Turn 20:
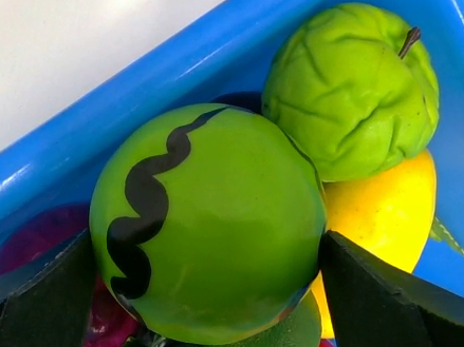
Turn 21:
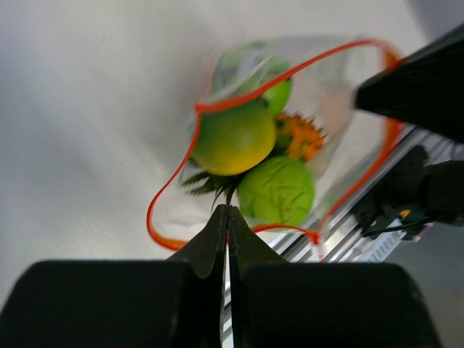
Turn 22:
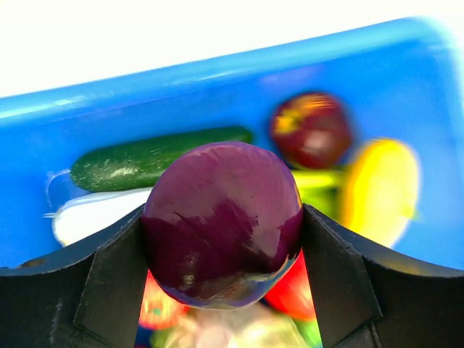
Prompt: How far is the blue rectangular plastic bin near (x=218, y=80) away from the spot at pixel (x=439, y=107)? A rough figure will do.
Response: 7 inches

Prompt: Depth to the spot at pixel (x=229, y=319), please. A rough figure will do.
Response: 9 inches

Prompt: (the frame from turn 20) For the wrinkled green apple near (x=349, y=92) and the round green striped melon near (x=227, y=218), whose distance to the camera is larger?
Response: The wrinkled green apple

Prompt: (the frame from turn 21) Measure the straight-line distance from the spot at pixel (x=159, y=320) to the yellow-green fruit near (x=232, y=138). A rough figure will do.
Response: 7 inches

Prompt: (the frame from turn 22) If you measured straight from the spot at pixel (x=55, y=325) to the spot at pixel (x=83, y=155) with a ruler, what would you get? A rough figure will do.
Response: 8 inches

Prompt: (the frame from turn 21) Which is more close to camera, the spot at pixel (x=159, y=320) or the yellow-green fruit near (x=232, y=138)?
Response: The spot at pixel (x=159, y=320)

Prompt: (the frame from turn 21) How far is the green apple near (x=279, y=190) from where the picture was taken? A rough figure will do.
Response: 9 inches

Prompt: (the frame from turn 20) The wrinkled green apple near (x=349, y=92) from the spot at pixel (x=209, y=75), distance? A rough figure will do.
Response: 2 inches

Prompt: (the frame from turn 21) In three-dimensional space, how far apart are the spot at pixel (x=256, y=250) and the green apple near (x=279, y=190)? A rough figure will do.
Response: 6 inches

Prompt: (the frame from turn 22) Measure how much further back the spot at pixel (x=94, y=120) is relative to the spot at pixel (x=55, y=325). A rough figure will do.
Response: 6 inches

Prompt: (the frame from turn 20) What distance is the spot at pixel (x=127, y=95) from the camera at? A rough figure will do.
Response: 5 inches

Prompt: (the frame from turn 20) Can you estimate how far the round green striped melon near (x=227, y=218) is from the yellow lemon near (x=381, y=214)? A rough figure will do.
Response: 4 inches

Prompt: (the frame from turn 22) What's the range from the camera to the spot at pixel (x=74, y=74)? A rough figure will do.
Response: 11 inches

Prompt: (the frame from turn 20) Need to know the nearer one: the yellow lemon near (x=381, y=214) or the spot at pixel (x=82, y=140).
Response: The spot at pixel (x=82, y=140)

